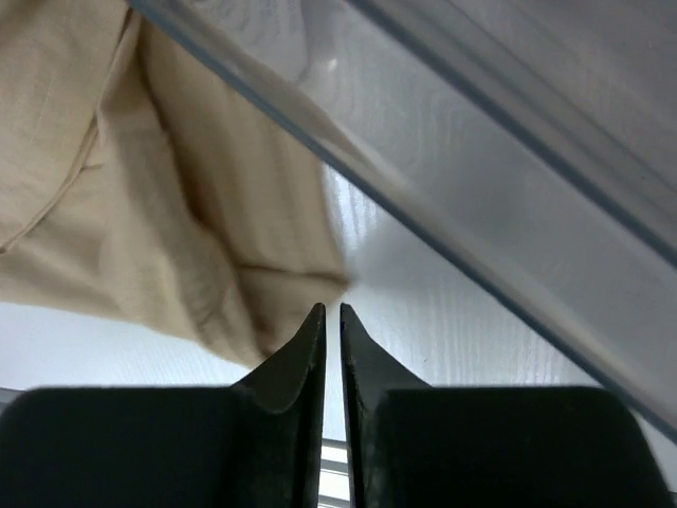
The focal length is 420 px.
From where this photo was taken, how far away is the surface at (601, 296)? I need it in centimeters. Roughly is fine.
~13 centimeters
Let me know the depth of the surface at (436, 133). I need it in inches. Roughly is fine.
~5 inches
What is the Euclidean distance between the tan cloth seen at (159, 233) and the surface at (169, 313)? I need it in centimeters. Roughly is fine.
~4 centimeters
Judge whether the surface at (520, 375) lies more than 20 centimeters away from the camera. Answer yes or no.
no
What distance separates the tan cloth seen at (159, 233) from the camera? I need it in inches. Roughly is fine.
~6 inches
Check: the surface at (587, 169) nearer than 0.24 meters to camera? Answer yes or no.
yes
